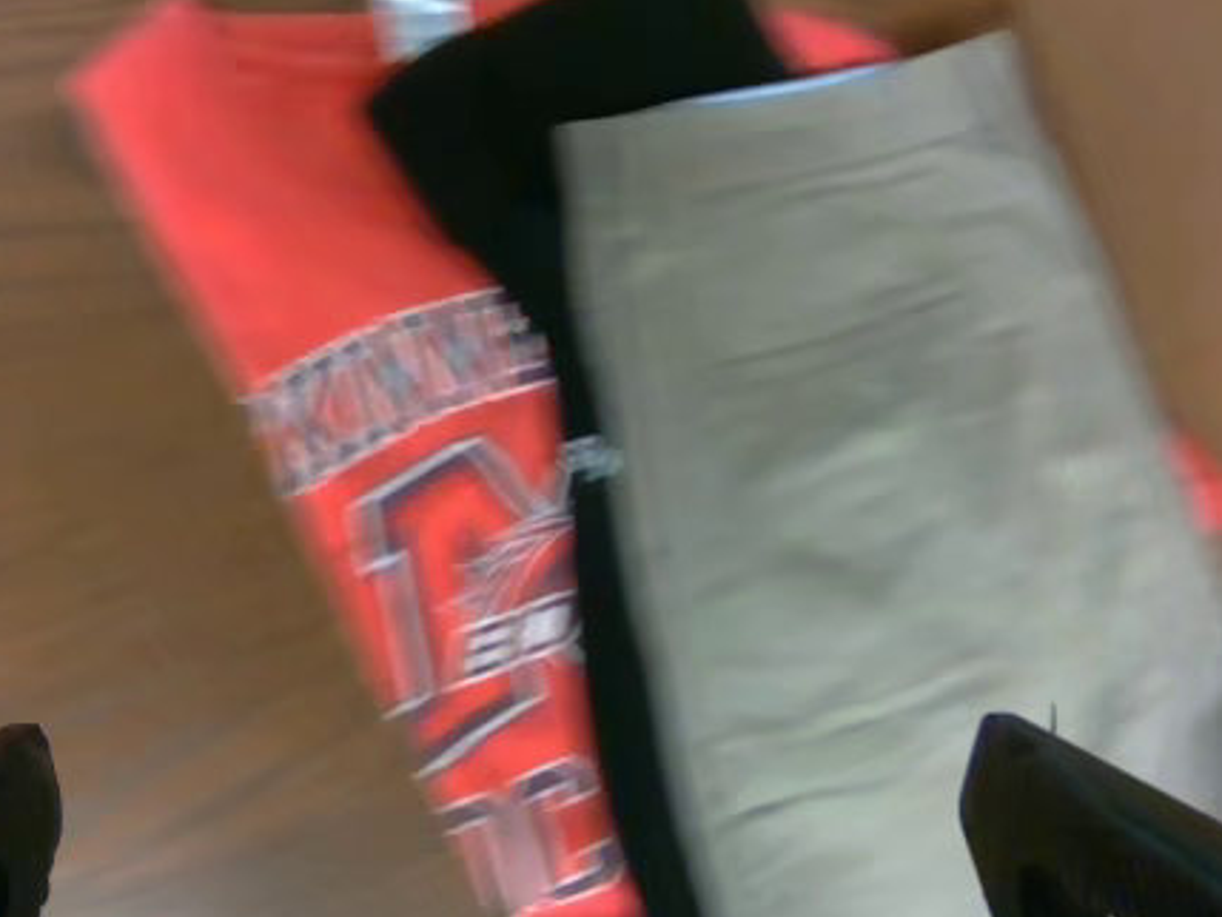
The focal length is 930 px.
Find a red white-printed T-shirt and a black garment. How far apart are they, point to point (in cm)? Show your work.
Red white-printed T-shirt: pixel (380, 357), depth ≈ 35.3 cm
Black garment: pixel (645, 38), depth ≈ 37.6 cm
Offset across the image ≈ 16.9 cm
Depth offset = 37.6 - 35.3 = 2.3 cm
Total distance = sqrt(offset across the image^2 + depth offset^2) = sqrt(16.9^2 + 2.3^2) = 17.1 cm
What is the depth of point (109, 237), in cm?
34.9
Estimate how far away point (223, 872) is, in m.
0.32
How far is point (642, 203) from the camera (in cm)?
35.9
